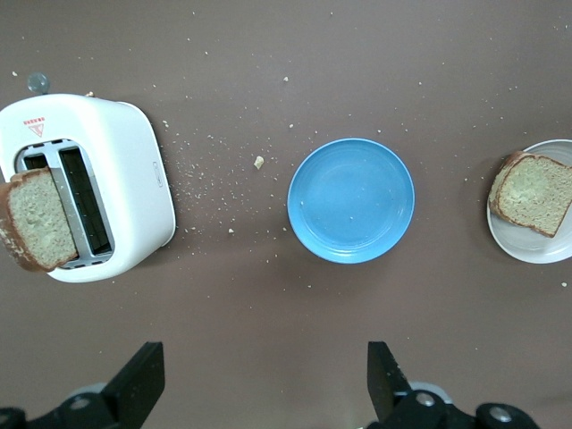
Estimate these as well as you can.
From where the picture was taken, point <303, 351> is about 62.3 cm away.
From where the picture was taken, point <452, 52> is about 51.3 cm away.
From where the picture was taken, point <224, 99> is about 52.9 cm away.
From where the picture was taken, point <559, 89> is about 52.4 cm away.
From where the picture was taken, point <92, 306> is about 60.6 cm away.
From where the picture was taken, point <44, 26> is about 50.7 cm away.
